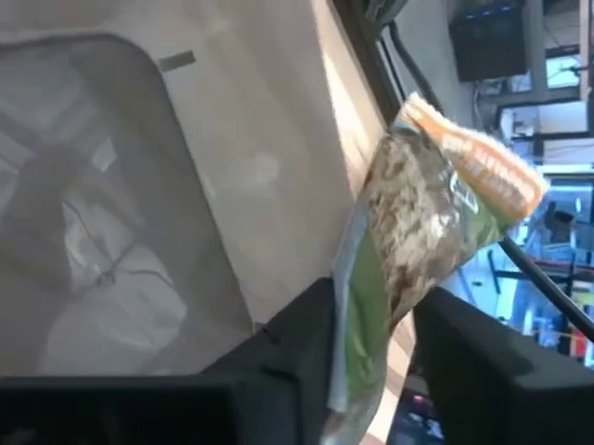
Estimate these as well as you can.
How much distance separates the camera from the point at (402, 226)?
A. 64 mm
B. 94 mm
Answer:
B
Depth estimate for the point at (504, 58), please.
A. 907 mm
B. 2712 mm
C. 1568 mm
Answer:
B
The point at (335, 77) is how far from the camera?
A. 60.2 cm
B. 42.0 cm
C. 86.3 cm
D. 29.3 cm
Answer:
D
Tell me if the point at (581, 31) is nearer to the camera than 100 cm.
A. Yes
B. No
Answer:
B
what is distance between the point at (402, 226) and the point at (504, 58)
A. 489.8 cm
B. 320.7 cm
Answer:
B
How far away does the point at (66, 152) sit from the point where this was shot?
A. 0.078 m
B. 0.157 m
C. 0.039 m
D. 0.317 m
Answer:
B
